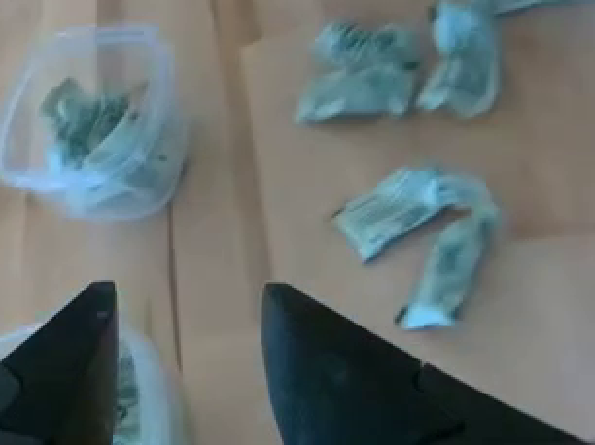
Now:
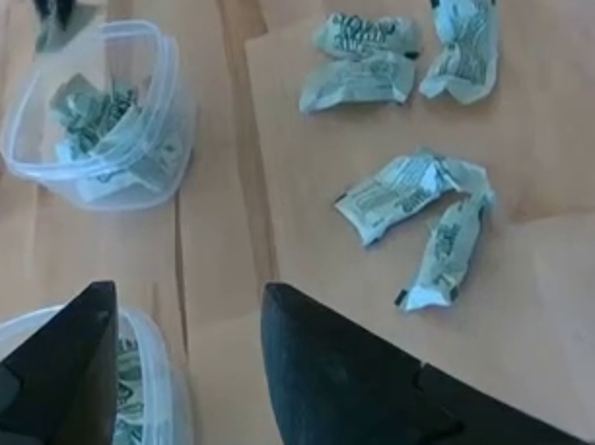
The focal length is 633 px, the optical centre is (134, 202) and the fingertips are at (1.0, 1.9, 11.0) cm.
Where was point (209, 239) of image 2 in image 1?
[203, 252]
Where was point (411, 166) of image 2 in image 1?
[410, 180]
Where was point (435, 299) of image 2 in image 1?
[436, 318]
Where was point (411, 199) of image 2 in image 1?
[411, 214]
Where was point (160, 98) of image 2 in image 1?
[155, 106]
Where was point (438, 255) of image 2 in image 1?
[439, 273]
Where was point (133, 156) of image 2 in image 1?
[127, 167]
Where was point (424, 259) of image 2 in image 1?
[425, 276]
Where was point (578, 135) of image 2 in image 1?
[580, 152]
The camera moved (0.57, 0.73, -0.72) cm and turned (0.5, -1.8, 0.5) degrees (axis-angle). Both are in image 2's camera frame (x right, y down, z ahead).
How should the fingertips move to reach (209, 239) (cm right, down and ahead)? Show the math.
Match in image 1: (203, 252)
Lens distortion: small
With the camera's turn undone = (203, 252) rotated by (-0.5, 1.8, -0.5) degrees = (224, 257)
Disparity in y = 257 - 239 = 18 px
Pixels from centre = 257 - 202 = 55 px
Depth = (focal length * move down - pixels from centre * move ahead) / disparity = (633 * 0.73 - 55 * (-0.72)) / 18 = (462.09 - (-39.6)) / 18 = 501.69 / 18 = 27.9 cm
Right of the camera = (x - centre x) * depth / focal length = (209 - 134) * 27.9 / 633 = 3.3 cm
Down from the camera = (y - centre y) * depth / focal length = (239 - 202) * 27.9 / 633 = 1.6 cm
From the fingertips = (right, down, depth) - fingertips = (3.3, 1.6, 27.9) - (1.0, 1.9, 11.0) = (2.3, -0.3, 16.9) cm
Would closing now pinch that exact spot? no
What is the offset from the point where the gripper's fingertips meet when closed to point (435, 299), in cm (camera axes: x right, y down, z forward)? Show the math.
Match in image 1: (436, 318)
Lens distortion: small
With the camera's turn undone = (436, 318) rotated by (-0.5, 1.8, -0.5) degrees = (462, 323)
Disparity in x = 462 - 435 = 27 px
Pixels from centre = 462 - 134 = 328 px
Depth = (focal length * move right - pixels from centre * move ahead) / disparity = (633 * 0.57 - 328 * (-0.72)) / 27 = (360.81 - (-236.16)) / 27 = 596.97 / 27 = 22.1 cm
Right of the camera = (x - centre x) * depth / focal length = (435 - 134) * 22.1 / 633 = 10.5 cm
Down from the camera = (y - centre y) * depth / focal length = (299 - 202) * 22.1 / 633 = 3.4 cm
From the fingertips = (right, down, depth) - fingertips = (10.5, 3.4, 22.1) - (1.0, 1.9, 11.0) = (9.5, 1.5, 11.1) cm
Would closing now pinch that exact spot? no
